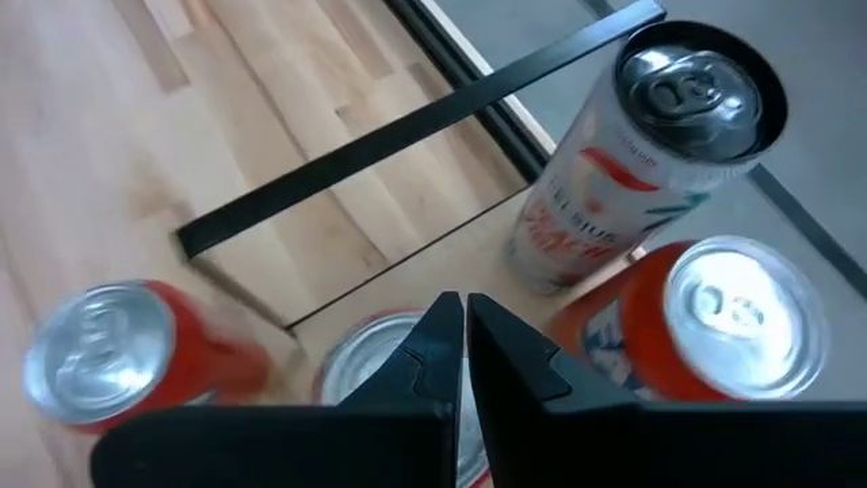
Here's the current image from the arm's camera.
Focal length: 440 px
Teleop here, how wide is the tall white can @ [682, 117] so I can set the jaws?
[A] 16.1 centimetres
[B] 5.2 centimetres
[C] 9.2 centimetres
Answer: B
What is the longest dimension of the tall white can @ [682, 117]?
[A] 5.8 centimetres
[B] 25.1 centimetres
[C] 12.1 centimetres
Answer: C
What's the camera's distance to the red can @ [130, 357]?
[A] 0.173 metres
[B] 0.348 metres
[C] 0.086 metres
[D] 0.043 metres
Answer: A
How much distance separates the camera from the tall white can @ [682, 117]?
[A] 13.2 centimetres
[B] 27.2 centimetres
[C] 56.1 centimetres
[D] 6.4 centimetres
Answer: A
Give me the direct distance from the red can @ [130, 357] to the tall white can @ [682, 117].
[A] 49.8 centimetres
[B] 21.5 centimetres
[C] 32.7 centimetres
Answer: B
